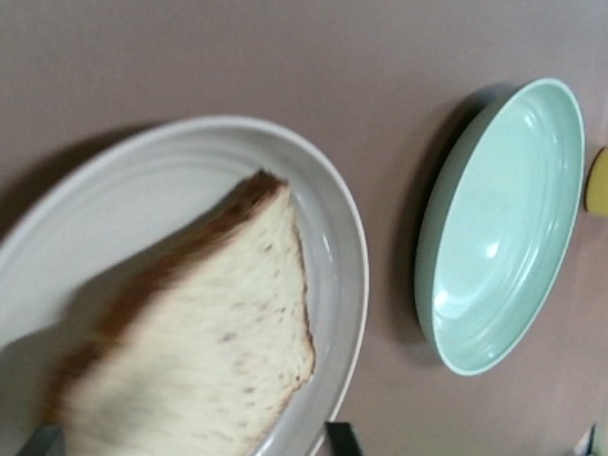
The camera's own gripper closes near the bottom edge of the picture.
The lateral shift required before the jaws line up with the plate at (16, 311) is 2.3 inches to the left.
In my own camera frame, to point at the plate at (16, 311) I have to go up.
